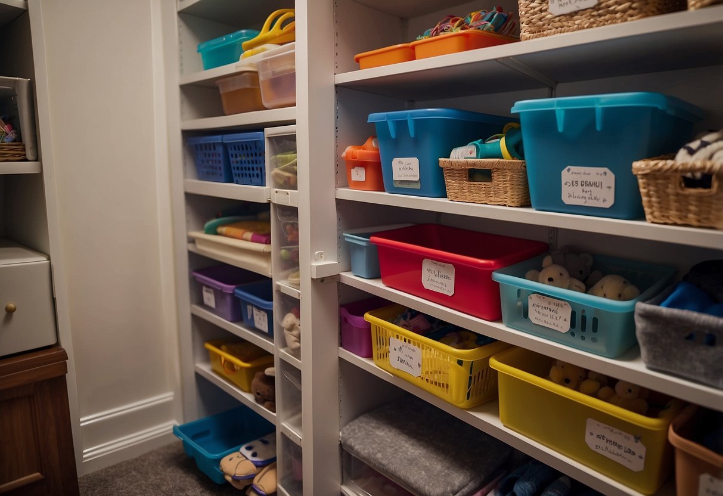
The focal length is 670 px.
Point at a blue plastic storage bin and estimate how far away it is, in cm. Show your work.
Pixel: (597, 148)
Endpoints: (528, 172), (701, 112)
Apparent span = √((701 − 528)² + (172 − 112)²) = 183 px
Real span ≈ 32.5 cm
Distance = focal length × real span / apparent span = 670 × 32.5 / 183 = 119.0 cm
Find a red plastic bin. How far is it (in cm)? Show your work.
Pixel: (450, 264)
Endpoints: (379, 257), (546, 250)
Apparent span = √((546 − 379)² + (257 − 250)²) = 167 px
Real span ≈ 38.2 cm
Distance = focal length × real span / apparent span = 670 × 38.2 / 167 = 153.3 cm
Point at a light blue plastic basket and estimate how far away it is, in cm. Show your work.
Pixel: (586, 309)
Endpoints: (502, 304), (664, 287)
Apparent span = √((664 − 502)² + (304 − 287)²) = 163 px
Real span ≈ 30.5 cm
Distance = focal length × real span / apparent span = 670 × 30.5 / 163 = 125.4 cm
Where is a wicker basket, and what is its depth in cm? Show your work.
Pixel: (490, 191)
Endpoints: (444, 176), (527, 187)
Apparent span = √((527 − 444)² + (187 − 176)²) = 84 px
Real span ≈ 16.6 cm
Distance = focal length × real span / apparent span = 670 × 16.6 / 84 = 132.4 cm
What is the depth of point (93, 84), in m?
2.09
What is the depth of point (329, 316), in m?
1.76
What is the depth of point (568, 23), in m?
1.19
